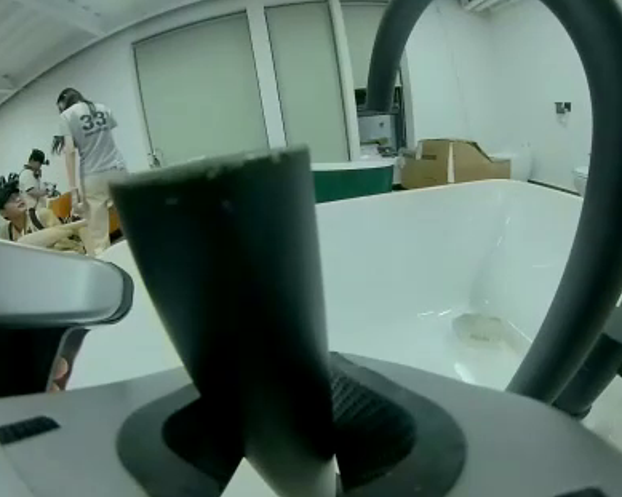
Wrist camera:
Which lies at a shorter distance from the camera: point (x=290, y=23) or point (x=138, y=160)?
Point (x=290, y=23).
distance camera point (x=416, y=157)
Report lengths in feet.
7.9 feet.
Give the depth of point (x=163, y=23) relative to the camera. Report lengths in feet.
6.4 feet.
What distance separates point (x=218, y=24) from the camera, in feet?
7.1 feet.
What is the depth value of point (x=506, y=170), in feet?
6.4 feet.
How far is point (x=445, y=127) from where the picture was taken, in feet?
9.3 feet.
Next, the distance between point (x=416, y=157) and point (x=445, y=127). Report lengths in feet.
3.4 feet.
